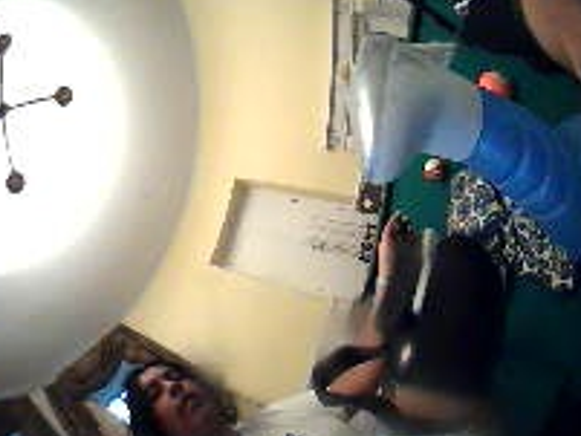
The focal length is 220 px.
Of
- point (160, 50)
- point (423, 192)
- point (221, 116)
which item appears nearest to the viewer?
point (423, 192)

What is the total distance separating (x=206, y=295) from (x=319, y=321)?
1699 mm

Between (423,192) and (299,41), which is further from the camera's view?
(299,41)

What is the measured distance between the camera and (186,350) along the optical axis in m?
2.565

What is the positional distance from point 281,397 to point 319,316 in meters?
1.145

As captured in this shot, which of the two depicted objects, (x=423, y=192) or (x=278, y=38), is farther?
(x=278, y=38)

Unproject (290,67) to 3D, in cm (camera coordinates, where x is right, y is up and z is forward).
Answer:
(2.3, 212.5, 281.2)

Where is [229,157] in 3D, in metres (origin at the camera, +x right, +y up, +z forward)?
(-1.059, 1.086, 3.811)

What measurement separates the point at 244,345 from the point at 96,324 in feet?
7.434

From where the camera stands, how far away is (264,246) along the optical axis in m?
3.632

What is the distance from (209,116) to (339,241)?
118.97 inches

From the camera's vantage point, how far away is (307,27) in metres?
2.421

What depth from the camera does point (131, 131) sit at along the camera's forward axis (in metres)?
2.615

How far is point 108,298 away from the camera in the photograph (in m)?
2.582

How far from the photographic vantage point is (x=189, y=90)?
330.6cm

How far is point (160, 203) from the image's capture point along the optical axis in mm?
3415

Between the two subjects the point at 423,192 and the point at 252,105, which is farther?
the point at 252,105

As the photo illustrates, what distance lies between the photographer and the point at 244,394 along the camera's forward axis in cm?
218.6

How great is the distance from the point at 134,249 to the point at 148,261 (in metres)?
0.386

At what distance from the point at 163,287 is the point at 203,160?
2.426m

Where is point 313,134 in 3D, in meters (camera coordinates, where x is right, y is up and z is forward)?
(0.347, 1.239, 3.199)

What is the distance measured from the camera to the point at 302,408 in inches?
17.90

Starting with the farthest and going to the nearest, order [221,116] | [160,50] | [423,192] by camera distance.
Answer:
[221,116]
[160,50]
[423,192]
